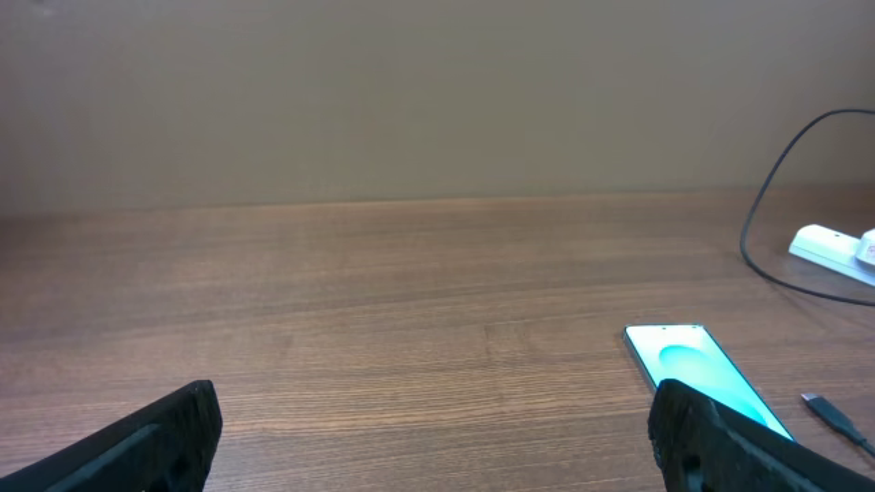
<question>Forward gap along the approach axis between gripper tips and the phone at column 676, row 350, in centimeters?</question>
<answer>About 21.2 centimeters.</answer>
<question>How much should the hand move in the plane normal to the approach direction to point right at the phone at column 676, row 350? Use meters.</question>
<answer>Right: 0.192 meters; down: 0.158 meters.</answer>
